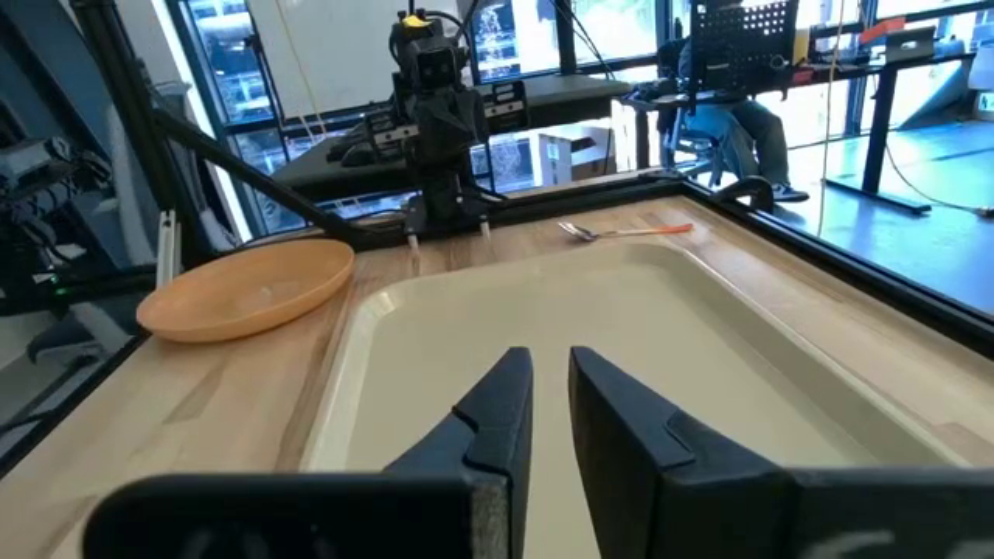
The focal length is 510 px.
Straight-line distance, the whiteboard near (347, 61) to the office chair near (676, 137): two thousand two hundred eight millimetres.
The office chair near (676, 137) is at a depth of three thousand four hundred sixty-one millimetres.
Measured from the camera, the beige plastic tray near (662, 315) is four hundred sixty-four millimetres away.
